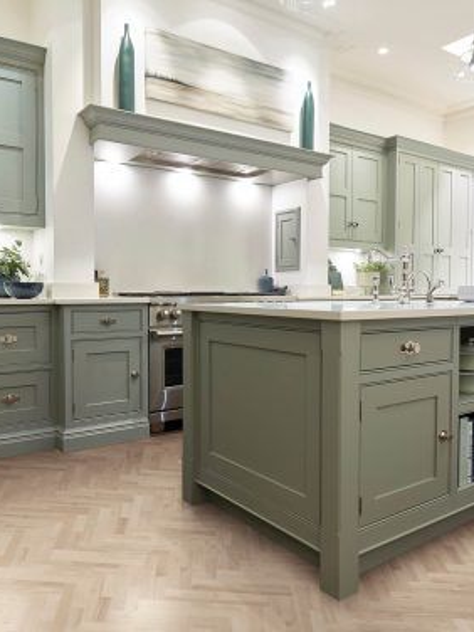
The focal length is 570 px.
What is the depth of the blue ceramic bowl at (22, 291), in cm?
350.2
